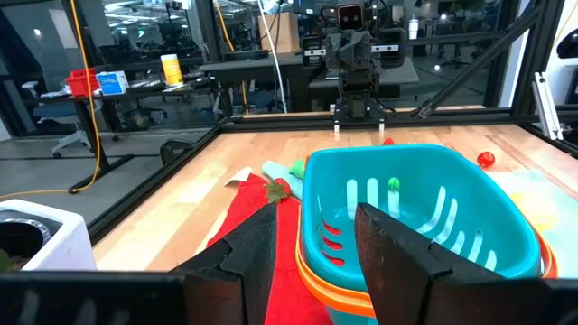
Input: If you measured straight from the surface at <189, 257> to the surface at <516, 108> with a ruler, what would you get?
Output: ~28.8 in
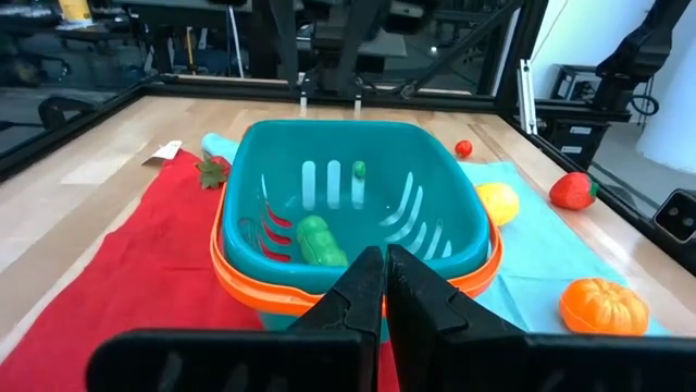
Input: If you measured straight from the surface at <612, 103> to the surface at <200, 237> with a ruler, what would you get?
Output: ~33.2 in
